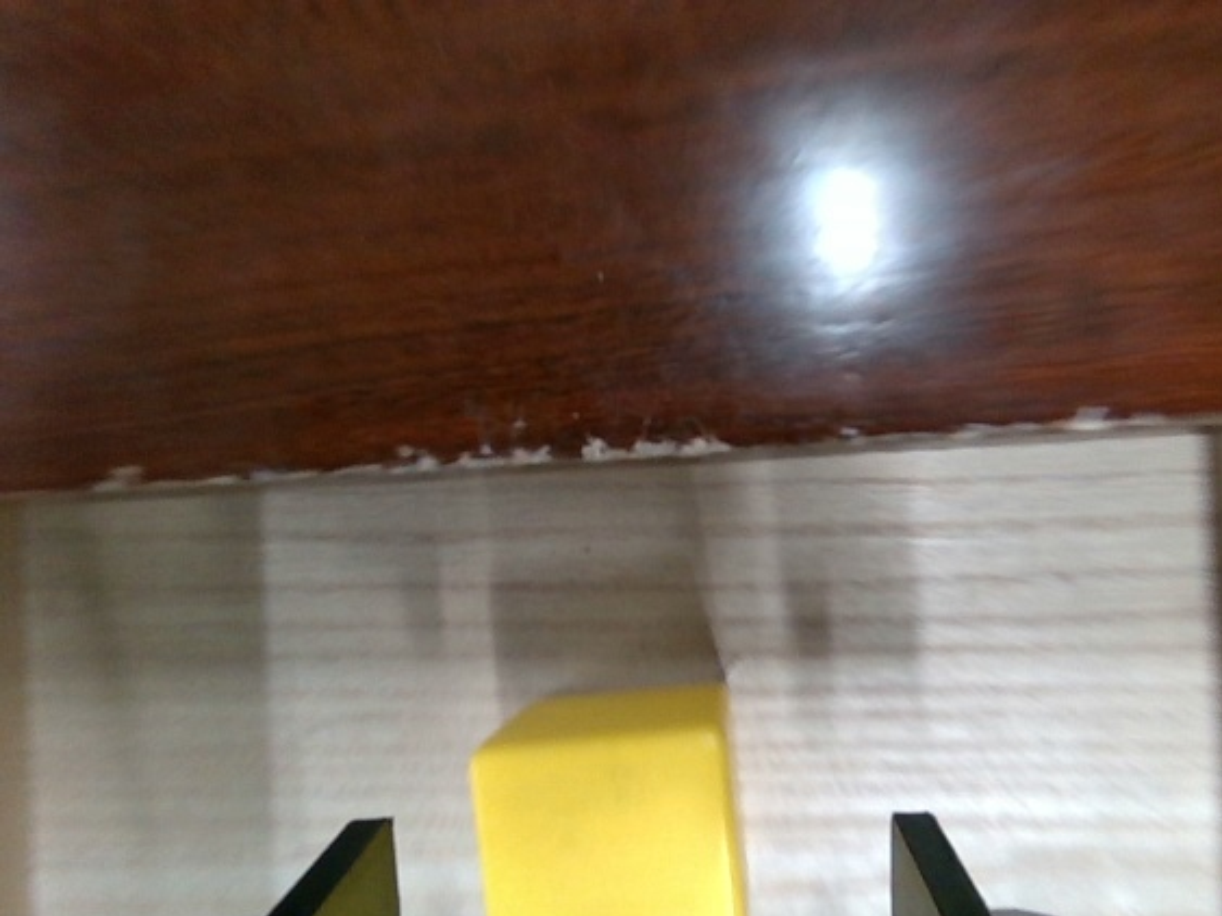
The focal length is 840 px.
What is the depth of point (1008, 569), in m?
0.20
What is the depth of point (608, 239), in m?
0.12
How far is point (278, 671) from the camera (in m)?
0.21
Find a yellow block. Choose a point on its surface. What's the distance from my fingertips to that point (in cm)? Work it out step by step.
Where the fingertips would meet: pixel (644, 830), depth ~ 16.4 cm
Yellow block: pixel (613, 843), depth ~ 14.7 cm
Forward = object depth - fingertip depth = 14.7 - 16.4 = -1.7 cm
Right of the fingertips ~ -0.4 cm
Down from the fingertips ~ -0.4 cm
Distance = sqrt(forward**2 + right**2 + down**2) = sqrt((-1.7)**2 + (-0.4)**2 + (-0.4)**2) = 1.8 cm
